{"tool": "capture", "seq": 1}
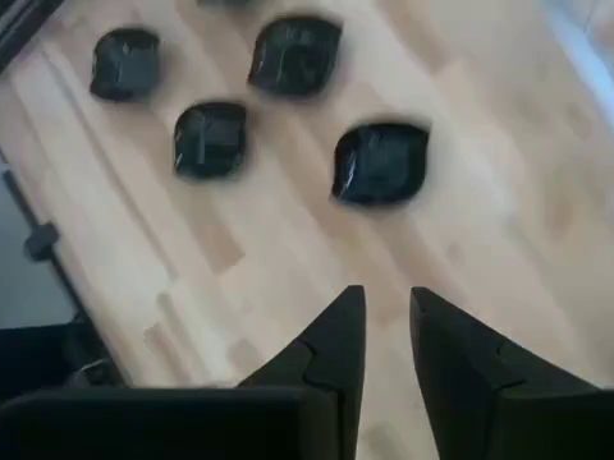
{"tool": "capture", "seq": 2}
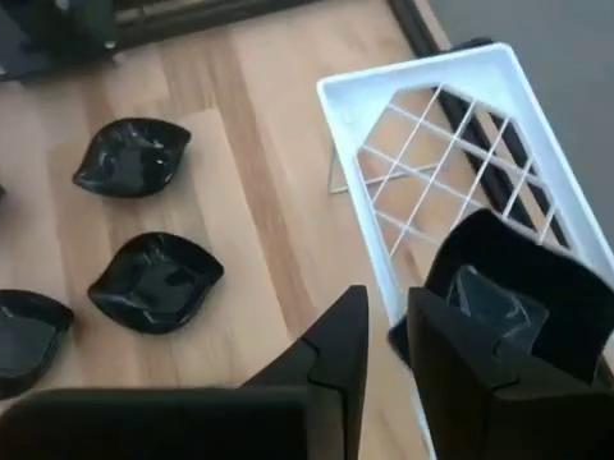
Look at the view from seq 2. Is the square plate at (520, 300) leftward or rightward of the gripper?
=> Relative to the gripper, the square plate at (520, 300) is on the right.
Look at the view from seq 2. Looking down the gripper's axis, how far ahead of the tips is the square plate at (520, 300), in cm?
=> The along-axis distance from the fingertips to the square plate at (520, 300) works out to 8.0 centimetres.
